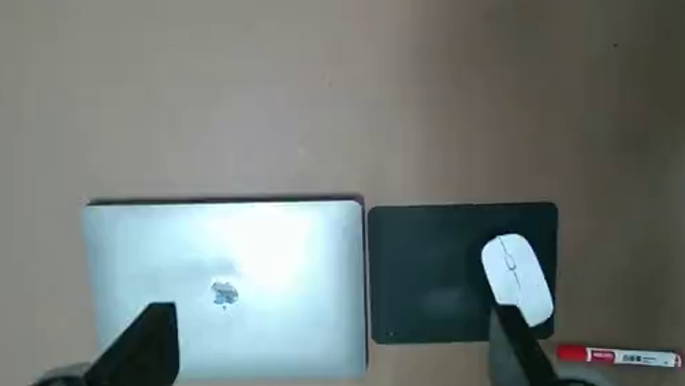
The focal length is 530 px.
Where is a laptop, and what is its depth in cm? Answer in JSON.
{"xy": [261, 278], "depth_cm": 58.6}
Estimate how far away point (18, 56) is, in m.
0.555
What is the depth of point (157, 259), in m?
0.582
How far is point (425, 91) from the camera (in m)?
0.561
